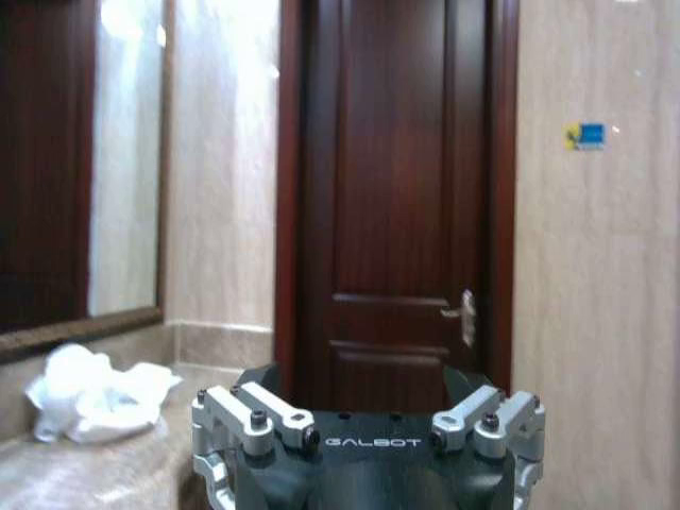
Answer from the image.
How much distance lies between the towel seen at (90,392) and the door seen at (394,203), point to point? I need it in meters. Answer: 1.00
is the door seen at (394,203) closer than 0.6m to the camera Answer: No
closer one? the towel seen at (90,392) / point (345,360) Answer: towel seen at (90,392)
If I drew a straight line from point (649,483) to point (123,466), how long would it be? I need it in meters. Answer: 1.49
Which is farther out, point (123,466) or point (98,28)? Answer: point (98,28)
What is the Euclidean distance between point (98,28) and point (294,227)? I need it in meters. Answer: 0.95
